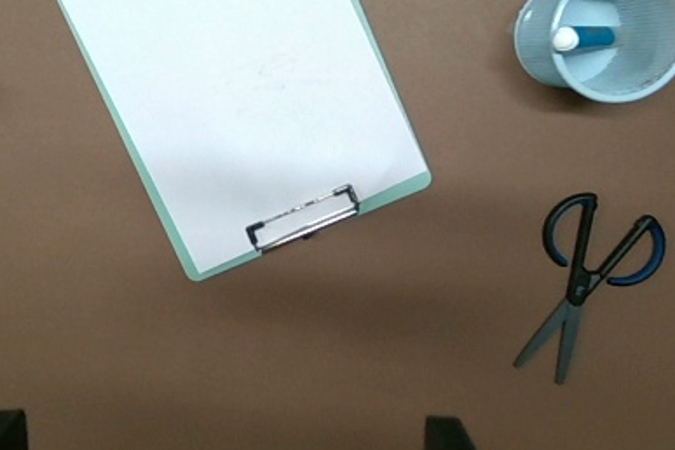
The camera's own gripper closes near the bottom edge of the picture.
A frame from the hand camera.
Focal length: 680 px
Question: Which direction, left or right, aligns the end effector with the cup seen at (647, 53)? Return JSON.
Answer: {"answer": "right"}

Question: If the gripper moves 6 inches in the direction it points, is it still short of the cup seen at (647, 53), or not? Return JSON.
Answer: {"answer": true}

